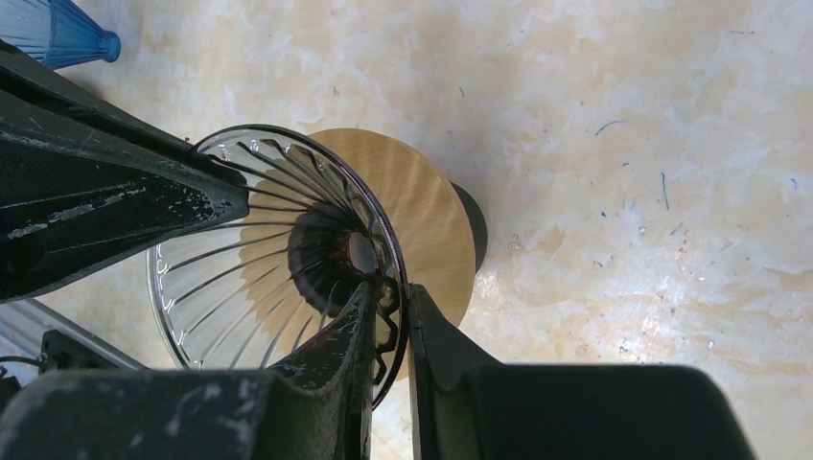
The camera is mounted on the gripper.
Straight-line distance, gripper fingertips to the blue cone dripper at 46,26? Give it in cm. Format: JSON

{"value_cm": 41}

